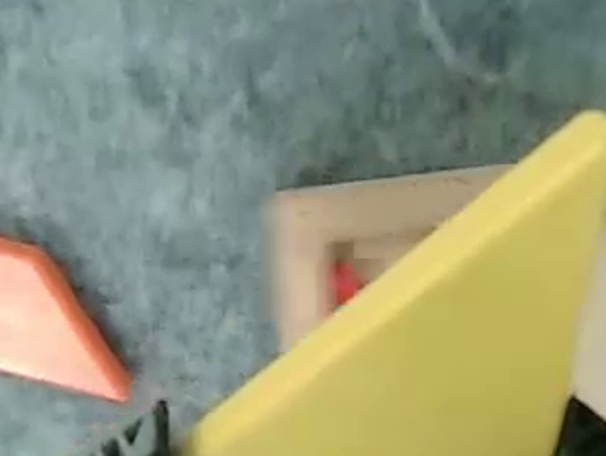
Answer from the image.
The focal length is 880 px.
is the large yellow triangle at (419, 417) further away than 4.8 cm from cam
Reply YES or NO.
YES
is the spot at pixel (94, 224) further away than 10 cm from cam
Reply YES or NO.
YES
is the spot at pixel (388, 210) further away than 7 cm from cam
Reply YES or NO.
YES
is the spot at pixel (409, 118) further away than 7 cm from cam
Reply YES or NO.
YES
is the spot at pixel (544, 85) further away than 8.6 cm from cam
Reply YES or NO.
YES
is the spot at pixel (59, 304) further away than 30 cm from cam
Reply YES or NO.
NO
